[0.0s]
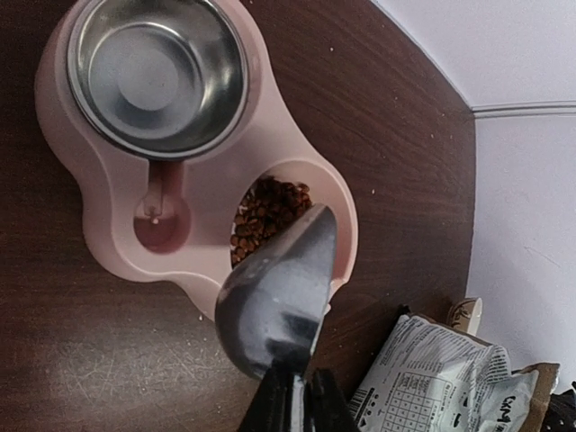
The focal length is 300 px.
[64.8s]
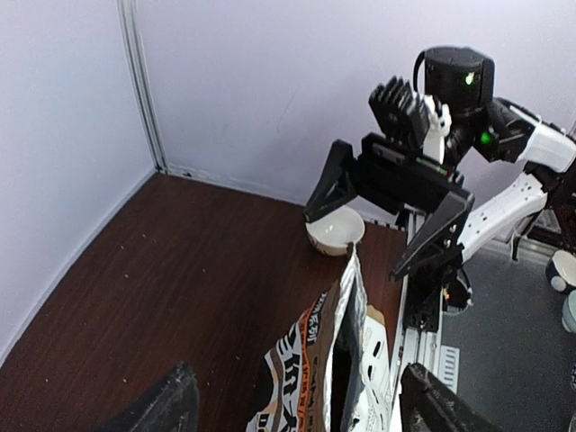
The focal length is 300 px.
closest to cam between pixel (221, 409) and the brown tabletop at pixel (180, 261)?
pixel (221, 409)

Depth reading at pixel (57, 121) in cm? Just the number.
47.9

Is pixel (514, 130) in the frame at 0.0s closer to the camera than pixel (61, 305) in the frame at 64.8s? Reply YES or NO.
NO

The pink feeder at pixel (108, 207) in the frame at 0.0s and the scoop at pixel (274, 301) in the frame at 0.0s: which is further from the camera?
pink feeder

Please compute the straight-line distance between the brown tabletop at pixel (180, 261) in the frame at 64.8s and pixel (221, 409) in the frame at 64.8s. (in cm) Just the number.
31.4

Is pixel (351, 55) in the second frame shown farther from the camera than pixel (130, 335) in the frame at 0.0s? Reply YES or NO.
YES

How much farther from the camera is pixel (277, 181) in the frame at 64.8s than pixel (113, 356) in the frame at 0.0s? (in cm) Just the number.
60.4

